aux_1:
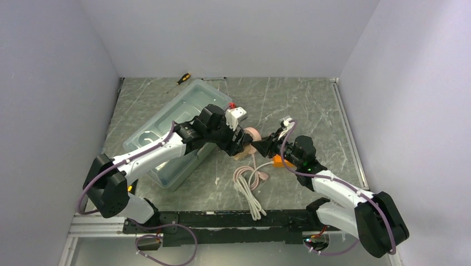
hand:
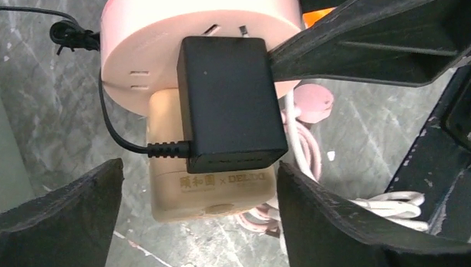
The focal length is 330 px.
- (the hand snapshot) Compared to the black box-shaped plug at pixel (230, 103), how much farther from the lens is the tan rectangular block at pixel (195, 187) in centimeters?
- 2.1 centimetres
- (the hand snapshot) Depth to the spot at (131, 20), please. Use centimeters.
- 12.2 centimetres
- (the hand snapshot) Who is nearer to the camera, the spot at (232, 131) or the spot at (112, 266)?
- the spot at (232, 131)
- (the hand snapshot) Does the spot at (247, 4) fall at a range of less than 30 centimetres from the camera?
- yep
